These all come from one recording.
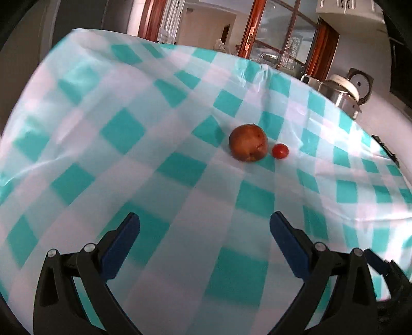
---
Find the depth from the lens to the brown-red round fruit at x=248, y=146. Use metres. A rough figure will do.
0.24 m
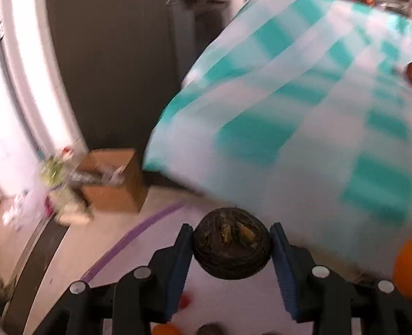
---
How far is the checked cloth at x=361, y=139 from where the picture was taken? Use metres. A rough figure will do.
0.17 m
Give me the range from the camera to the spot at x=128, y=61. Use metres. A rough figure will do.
0.70 m
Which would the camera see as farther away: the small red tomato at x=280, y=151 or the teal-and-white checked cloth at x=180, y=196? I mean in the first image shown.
The small red tomato
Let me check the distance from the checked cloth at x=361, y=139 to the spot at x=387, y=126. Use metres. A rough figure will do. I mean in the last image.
0.06 m
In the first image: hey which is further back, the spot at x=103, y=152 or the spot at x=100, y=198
The spot at x=103, y=152
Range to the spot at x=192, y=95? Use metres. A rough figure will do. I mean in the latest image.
0.26 m
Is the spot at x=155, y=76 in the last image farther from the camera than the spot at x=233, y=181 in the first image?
Yes
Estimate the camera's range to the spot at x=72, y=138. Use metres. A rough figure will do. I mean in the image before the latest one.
0.17 m
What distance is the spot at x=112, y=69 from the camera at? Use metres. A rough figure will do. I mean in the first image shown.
0.17 m
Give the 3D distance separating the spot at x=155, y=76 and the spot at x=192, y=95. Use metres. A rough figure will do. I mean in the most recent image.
0.54 m
